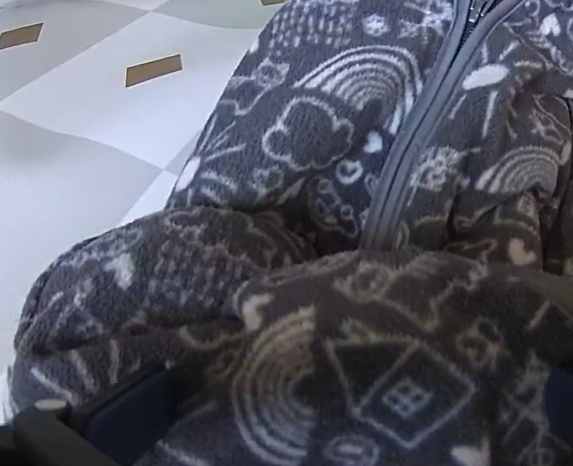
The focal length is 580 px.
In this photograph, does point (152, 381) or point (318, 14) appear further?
point (318, 14)

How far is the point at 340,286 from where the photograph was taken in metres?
0.153

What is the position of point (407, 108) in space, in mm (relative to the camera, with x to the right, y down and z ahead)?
(49, -52, 230)

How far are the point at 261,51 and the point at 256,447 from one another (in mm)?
174

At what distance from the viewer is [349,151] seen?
0.230 metres

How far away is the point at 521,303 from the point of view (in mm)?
140

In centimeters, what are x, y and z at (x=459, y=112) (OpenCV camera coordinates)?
(7.0, -4.9, 22.3)

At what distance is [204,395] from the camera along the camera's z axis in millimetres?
138

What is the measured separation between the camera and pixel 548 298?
139mm

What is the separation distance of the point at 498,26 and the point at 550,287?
0.464 ft

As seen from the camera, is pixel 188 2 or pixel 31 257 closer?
pixel 31 257

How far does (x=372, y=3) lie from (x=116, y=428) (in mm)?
203

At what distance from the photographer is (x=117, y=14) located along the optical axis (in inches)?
19.64

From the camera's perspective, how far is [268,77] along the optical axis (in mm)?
236

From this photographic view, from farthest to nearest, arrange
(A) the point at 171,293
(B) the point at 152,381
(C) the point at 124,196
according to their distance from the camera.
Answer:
(C) the point at 124,196
(A) the point at 171,293
(B) the point at 152,381

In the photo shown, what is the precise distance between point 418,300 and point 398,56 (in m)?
0.125

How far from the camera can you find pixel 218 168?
0.731 ft

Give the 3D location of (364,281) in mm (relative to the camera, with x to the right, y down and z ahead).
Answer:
(21, 13, 153)

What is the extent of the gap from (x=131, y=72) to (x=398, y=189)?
271mm

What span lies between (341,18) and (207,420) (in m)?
0.178

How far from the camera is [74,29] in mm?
476

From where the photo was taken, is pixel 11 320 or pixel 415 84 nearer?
pixel 415 84

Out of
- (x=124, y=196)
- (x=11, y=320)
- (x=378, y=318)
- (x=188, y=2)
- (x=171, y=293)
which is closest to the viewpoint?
(x=378, y=318)
